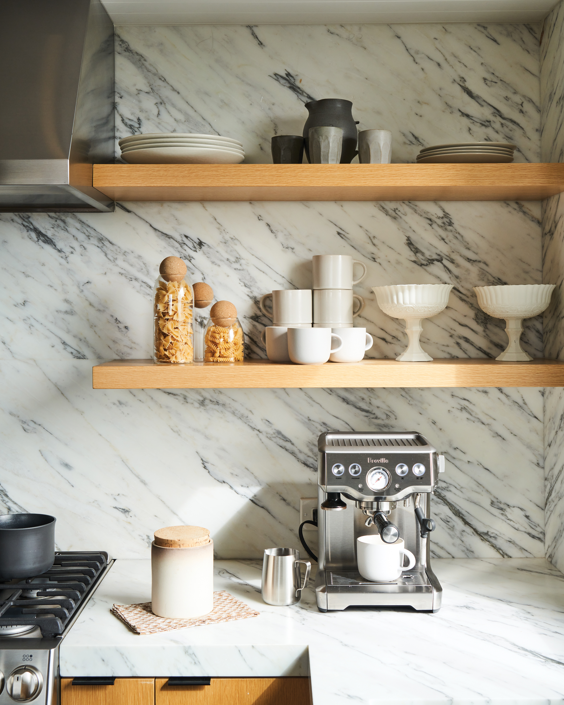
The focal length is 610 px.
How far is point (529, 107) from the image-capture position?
1.69 metres

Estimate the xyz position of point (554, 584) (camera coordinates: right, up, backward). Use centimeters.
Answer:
(69, -59, -154)

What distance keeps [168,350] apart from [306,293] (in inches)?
15.1

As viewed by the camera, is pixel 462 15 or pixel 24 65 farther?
pixel 462 15

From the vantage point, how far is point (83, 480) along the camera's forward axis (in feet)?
5.62

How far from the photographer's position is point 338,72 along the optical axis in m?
1.69

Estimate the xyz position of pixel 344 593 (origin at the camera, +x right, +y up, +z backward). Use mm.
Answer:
(138, -533, -1353)

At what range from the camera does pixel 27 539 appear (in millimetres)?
1401

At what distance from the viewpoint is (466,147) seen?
4.85ft

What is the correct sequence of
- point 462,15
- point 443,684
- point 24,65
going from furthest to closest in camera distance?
point 462,15, point 24,65, point 443,684

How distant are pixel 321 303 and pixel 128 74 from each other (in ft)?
2.74

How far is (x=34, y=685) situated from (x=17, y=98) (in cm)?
120

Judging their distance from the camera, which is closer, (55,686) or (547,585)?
(55,686)

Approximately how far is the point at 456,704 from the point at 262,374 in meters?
0.75

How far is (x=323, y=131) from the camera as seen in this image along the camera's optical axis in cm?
146

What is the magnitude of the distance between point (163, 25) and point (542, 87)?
41.6 inches

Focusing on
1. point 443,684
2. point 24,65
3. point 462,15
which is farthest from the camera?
point 462,15

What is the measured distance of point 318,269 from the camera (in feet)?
5.29

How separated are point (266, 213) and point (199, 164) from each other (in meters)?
0.31

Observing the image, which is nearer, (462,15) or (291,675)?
(291,675)

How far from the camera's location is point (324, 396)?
172 cm

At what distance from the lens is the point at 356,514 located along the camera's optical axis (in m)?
1.48

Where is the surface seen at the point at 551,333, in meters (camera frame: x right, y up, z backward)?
(0.73, 0.05, -1.66)
